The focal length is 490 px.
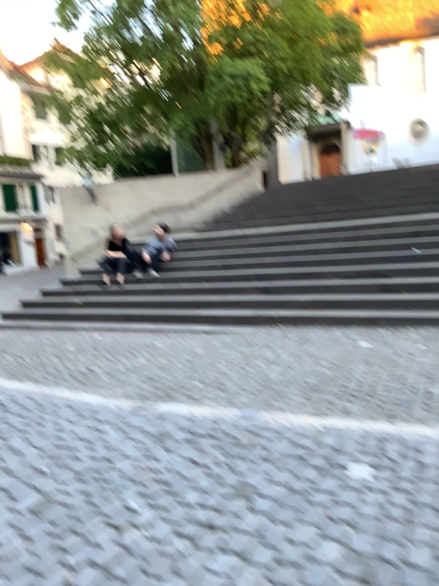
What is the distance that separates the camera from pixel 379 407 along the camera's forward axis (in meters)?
3.60

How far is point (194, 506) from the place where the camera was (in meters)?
2.37

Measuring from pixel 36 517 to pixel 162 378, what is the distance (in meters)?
2.12

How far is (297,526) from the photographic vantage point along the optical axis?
214 centimetres

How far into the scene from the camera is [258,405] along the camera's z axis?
3.75 meters

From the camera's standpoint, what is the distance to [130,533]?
2221 millimetres

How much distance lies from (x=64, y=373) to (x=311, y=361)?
243cm

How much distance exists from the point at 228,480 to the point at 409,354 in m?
2.62

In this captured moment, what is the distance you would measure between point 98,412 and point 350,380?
2.14 meters

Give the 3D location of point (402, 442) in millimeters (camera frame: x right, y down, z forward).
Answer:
(1118, 943, 2959)

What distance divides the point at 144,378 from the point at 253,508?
2376 millimetres

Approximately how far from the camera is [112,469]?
9.32 feet

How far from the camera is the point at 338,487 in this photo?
2463mm

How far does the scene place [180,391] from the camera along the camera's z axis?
4156 mm

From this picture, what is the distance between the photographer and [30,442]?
3.44 meters

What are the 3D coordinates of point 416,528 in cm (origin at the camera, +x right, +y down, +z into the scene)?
(85, 104, 209)

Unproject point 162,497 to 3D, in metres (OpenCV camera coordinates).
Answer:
(-0.29, 1.07, 2.48)
